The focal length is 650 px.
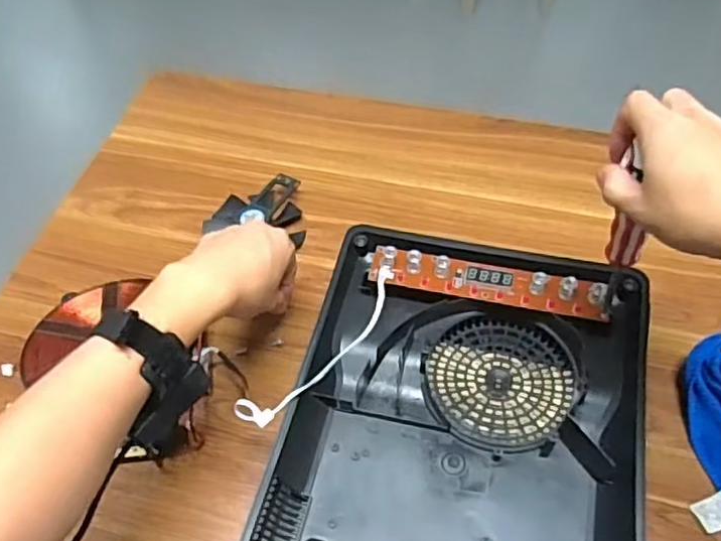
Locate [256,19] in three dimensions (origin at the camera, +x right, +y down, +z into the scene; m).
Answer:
(-0.408, -0.966, 2.614)

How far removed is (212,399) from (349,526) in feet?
0.575

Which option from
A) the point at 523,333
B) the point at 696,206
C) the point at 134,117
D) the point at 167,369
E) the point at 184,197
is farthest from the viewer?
the point at 134,117

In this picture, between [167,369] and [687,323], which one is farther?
[687,323]

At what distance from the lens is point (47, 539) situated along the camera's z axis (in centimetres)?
34.9

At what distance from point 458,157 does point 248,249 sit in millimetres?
355

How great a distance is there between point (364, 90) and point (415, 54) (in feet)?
0.769

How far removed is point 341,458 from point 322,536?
64 millimetres

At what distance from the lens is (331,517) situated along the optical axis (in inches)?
19.38

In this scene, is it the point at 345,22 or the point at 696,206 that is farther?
the point at 345,22

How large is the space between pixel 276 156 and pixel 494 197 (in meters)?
0.256

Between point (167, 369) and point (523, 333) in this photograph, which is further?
point (523, 333)

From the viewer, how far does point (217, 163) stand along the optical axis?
0.763m

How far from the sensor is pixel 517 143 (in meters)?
0.783

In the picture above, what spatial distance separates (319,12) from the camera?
2.536m

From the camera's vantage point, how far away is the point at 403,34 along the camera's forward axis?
2.530m

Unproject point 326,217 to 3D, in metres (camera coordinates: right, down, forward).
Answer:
(-0.037, -0.056, 0.711)

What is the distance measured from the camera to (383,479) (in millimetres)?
512

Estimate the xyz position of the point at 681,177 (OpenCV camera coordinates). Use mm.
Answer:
(174, -49, 362)

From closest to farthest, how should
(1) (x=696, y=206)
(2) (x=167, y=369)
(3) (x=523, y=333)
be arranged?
1. (1) (x=696, y=206)
2. (2) (x=167, y=369)
3. (3) (x=523, y=333)

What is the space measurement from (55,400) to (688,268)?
1.901 ft

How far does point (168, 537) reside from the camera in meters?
0.508

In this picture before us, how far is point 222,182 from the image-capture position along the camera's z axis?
0.749 meters
